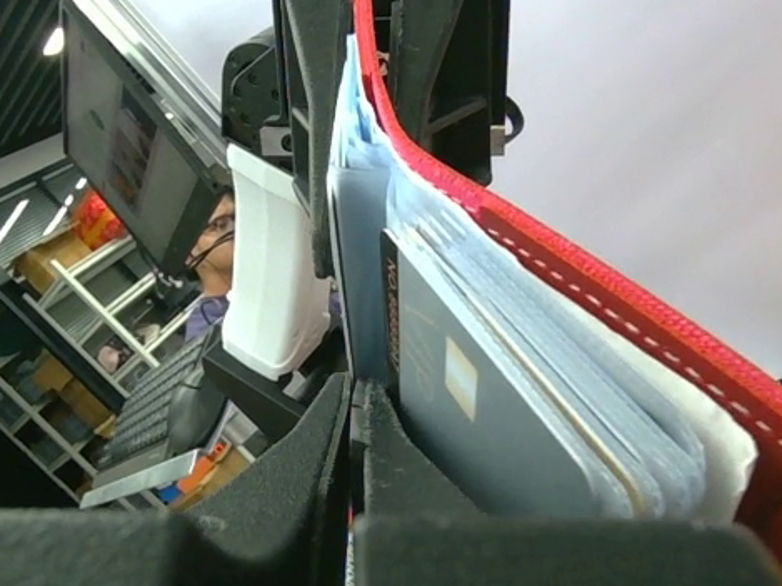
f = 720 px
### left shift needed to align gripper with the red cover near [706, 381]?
No.

